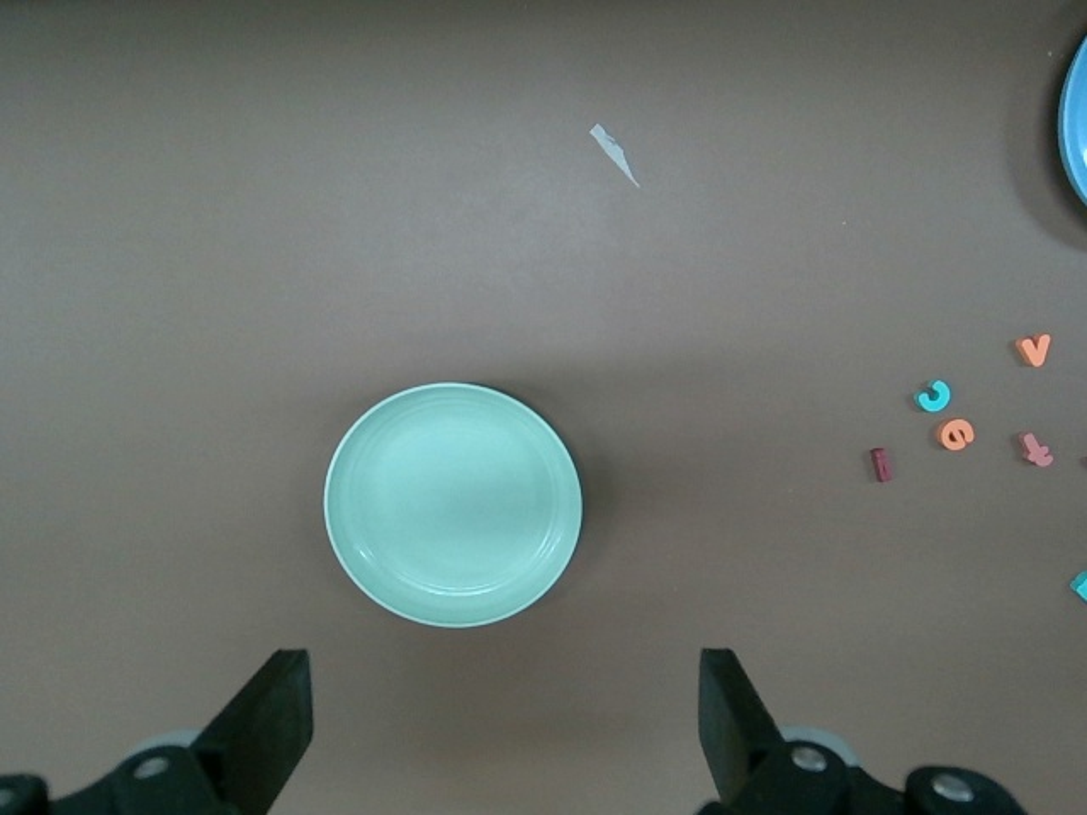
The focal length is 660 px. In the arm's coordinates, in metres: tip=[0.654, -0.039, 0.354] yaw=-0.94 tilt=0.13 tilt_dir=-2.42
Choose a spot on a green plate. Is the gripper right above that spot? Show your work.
Green plate: pixel (450, 488)
Where the gripper would land: (530, 396)
Error right in the picture ~ -0.064 m
Error up in the picture ~ -0.071 m
Picture right, in the arm's axes = (cos(yaw), sin(yaw)) = (cos(-0.94), sin(-0.94)) = (0.590, -0.808)
Picture up, in the arm's axes = (-sin(yaw), cos(yaw)) = (0.808, 0.590)
Move = error right * picture right + error up * picture up = -0.064 * (0.590, -0.808) + (-0.071) * (0.808, 0.590) = (-0.095, 0.010) m
Goal = tip + move = (0.654, -0.039) + (-0.095, 0.010) = (0.559, -0.029) m
Distance to move = sqrt((-0.095)**2 + 0.010**2) = 0.096 m
Lined up (within 0.02 m)? 0.096 >= 0.02, so no
